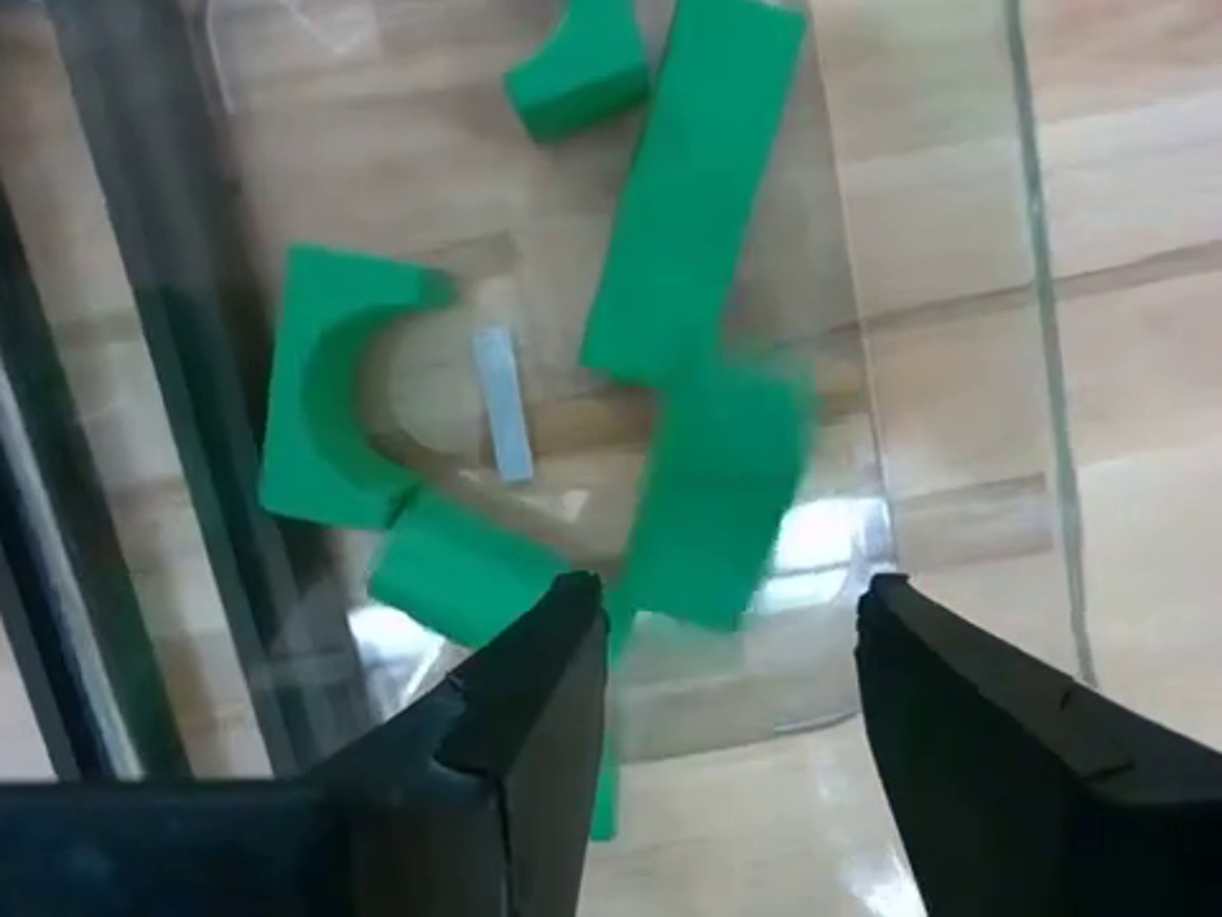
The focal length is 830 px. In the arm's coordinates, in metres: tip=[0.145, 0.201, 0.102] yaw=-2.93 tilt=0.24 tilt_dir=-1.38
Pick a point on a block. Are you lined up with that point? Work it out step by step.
Block: at (734, 54)
Going straight down, the gripper lands at: (704, 515)
Gap right in the image ≈ 0.008 m
Gap up in the image ≈ 0.102 m
Image right, in the arm's axes = (cos(yaw), sin(yaw)) = (cos(-2.93), sin(-2.93)) = (-0.978, -0.210)
Image up, in the arm's axes = (-sin(yaw), cos(yaw)) = (0.210, -0.978)
Move = gap right × image right + gap up × image up = 0.008 × (-0.978, -0.210) + 0.102 × (0.210, -0.978) = (0.014, -0.101) m
Target = tip + move = (0.145, 0.201) + (0.014, -0.101) = (0.159, 0.100) m
Length of the move = √(0.014² + (-0.101)²) = 0.102 m
Lined up (within 0.02 m)? 0.102 ≥ 0.02, so no
